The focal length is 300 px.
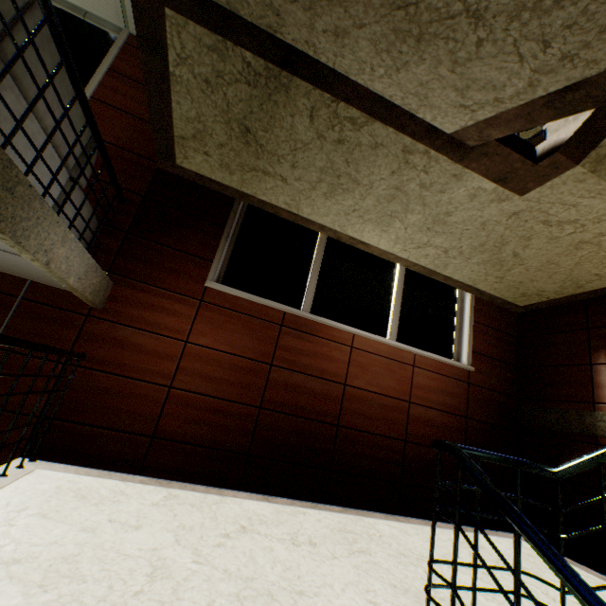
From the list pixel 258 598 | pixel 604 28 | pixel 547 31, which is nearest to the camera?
pixel 604 28

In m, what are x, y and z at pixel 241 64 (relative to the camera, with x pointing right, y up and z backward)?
(-0.47, 1.84, -2.34)

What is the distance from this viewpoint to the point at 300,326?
3875 mm

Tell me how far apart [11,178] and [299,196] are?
267cm

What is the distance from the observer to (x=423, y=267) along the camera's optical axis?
455 centimetres

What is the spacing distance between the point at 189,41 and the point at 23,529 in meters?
3.34

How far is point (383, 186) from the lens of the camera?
3188 millimetres

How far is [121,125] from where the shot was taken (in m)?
3.71

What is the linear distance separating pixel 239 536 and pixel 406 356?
3.00 meters

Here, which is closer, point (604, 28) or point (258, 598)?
point (604, 28)

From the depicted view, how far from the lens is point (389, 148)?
2.74 meters

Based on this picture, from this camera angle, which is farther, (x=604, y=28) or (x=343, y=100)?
(x=343, y=100)

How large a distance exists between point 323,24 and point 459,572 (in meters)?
4.10

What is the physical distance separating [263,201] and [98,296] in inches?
85.1

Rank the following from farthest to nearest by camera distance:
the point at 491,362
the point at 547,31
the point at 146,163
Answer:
the point at 491,362 > the point at 146,163 > the point at 547,31

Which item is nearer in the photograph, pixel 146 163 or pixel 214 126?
pixel 214 126

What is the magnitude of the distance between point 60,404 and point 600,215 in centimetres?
547

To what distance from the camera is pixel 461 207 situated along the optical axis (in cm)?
322

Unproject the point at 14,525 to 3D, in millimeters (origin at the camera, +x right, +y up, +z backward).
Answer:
(-1630, -1255, -1713)

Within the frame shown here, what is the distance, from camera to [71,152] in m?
2.28

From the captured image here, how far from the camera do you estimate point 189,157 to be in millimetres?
3447

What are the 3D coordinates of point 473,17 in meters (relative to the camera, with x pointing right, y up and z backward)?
(0.76, 1.28, -1.35)

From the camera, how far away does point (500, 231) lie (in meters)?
3.43
